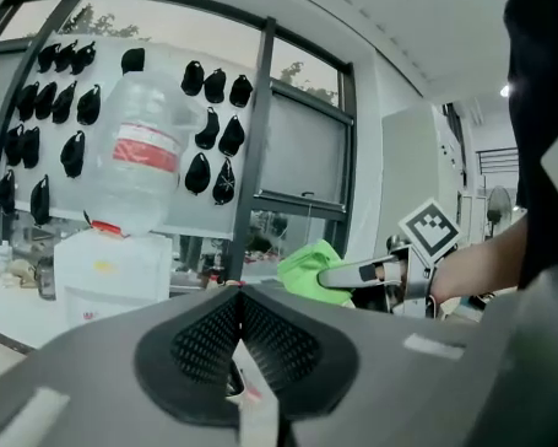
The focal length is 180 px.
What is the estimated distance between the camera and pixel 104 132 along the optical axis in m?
0.292

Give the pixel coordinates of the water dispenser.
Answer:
(109, 274)

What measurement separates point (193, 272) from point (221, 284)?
0.294m

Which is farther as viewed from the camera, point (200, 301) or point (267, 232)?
point (267, 232)

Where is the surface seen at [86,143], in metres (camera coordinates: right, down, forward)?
(-1.076, -0.429, 0.626)

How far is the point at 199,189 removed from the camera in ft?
3.217

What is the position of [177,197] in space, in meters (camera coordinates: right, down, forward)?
(-0.587, -0.144, 0.957)

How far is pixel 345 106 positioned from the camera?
1571 millimetres

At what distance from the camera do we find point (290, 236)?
4.650 ft

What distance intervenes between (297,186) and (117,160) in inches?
43.40

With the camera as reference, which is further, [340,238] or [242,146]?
[340,238]

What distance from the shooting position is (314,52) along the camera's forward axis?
1333 millimetres

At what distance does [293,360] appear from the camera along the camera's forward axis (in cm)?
7.5

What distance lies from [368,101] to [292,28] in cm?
92.8

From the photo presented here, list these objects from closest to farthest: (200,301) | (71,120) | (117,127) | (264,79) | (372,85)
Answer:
(200,301) → (117,127) → (71,120) → (264,79) → (372,85)

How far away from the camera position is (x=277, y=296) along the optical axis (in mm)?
99

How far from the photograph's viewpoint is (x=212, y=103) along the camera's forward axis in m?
0.969

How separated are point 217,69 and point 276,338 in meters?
1.416
